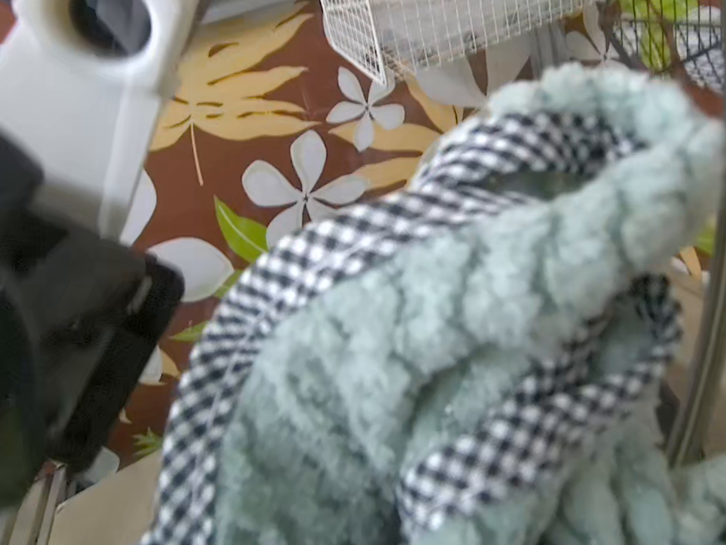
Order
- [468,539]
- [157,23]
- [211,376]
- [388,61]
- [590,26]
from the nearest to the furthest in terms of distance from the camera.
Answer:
[468,539] < [211,376] < [157,23] < [388,61] < [590,26]

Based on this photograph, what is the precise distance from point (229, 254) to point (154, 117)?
1.636 feet

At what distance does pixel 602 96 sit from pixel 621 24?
59.3cm

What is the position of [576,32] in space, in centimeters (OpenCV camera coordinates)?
(27.6, -28.8, 60.8)

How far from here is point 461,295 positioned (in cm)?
6.0

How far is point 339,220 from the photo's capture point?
0.241 ft

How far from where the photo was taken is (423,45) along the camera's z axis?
17.54 inches

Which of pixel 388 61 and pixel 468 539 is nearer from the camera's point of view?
pixel 468 539

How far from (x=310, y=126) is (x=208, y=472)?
22.28 inches

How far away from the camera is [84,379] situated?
0.547 ft

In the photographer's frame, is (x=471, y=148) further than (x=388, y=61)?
No

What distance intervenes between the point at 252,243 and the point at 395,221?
598 millimetres

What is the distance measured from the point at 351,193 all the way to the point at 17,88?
523 millimetres

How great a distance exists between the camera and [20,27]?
0.145m

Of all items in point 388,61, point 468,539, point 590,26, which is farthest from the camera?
point 590,26

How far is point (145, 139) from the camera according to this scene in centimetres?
16.0

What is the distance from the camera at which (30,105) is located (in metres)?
0.153

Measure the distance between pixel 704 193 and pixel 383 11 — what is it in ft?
1.332

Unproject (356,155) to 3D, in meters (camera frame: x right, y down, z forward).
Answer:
(-0.005, -0.140, 0.646)

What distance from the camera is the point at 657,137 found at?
0.198 ft

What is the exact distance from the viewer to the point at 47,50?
0.471ft

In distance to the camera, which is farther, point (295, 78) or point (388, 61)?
point (295, 78)

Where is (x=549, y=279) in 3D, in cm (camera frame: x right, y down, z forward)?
(2.2, 0.1, 5.8)
